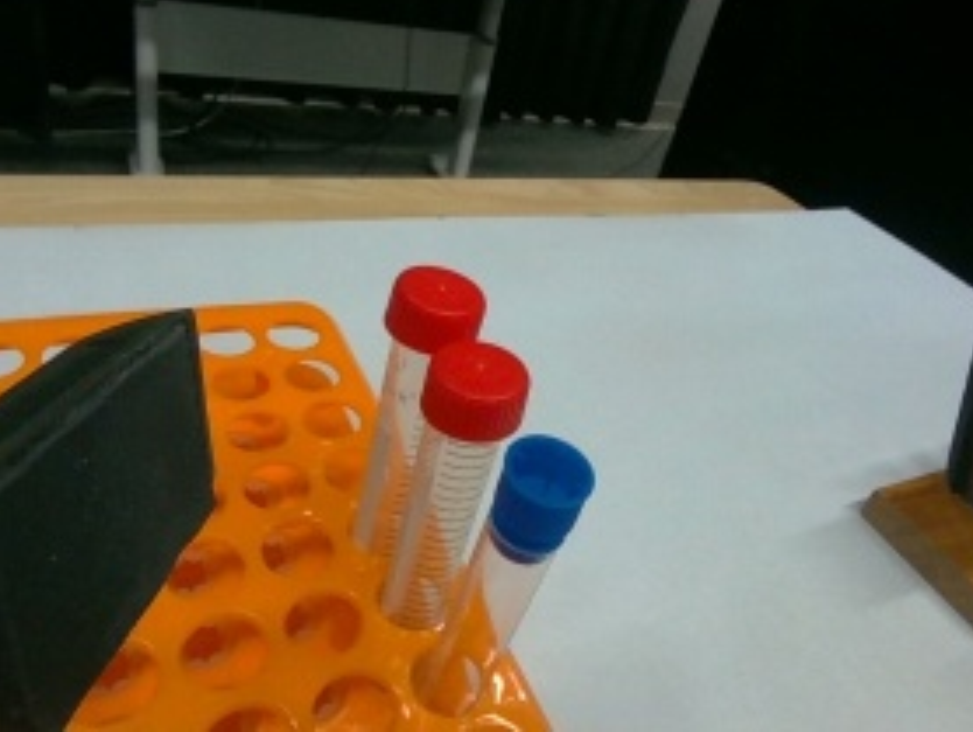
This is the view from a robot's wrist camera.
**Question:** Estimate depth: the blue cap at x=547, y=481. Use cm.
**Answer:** roughly 13.2 centimeters

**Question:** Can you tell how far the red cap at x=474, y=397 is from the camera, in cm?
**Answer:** roughly 14.6 centimeters

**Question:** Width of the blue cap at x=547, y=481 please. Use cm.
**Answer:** roughly 1.4 centimeters

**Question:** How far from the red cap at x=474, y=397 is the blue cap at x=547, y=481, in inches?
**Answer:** roughly 0.9 inches

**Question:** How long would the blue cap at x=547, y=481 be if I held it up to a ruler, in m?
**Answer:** roughly 0.020 meters

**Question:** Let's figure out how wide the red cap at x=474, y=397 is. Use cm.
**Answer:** roughly 2.0 centimeters

